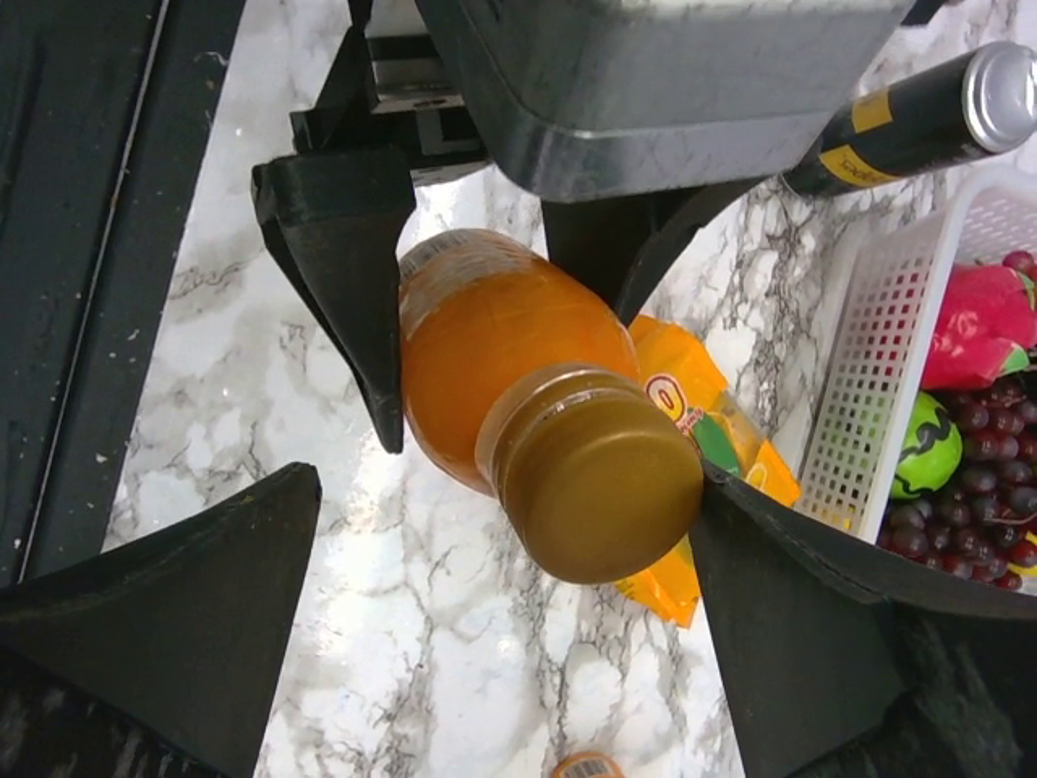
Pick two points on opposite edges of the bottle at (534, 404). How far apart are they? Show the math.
Actual size ≈ 5.6 cm
Edge pixels: (459, 480), (618, 321)
Apparent size = √((618 − 459)² + (480 − 321)²) = 225 px
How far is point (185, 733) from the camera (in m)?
0.092
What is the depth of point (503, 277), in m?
0.160
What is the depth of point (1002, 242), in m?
0.452
